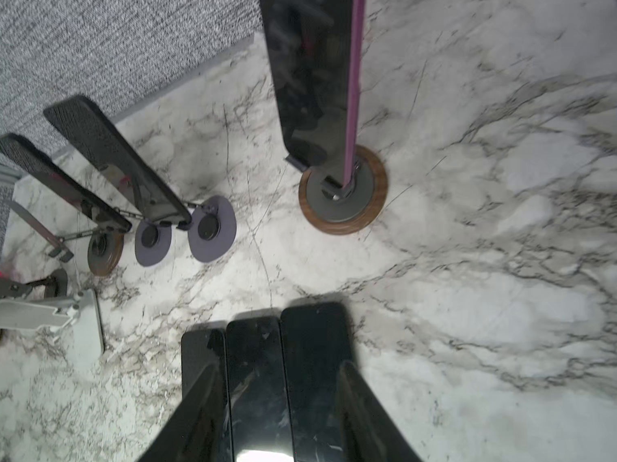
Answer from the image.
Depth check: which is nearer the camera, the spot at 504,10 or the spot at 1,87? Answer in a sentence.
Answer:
Of the spot at 504,10 and the spot at 1,87, the camera is closer to the spot at 504,10.
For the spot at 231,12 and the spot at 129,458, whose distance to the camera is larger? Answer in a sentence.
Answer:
Comparing the spot at 129,458 and the spot at 231,12, the more distant object is the spot at 231,12.
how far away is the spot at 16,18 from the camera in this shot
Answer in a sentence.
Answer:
From the viewpoint of this photo, the spot at 16,18 is 34.3 cm away.
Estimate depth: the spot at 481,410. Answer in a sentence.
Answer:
The estimated depth of the spot at 481,410 from the camera is 22.4 cm.
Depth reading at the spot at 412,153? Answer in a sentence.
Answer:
The spot at 412,153 lies at roughly 27.6 cm from the camera.
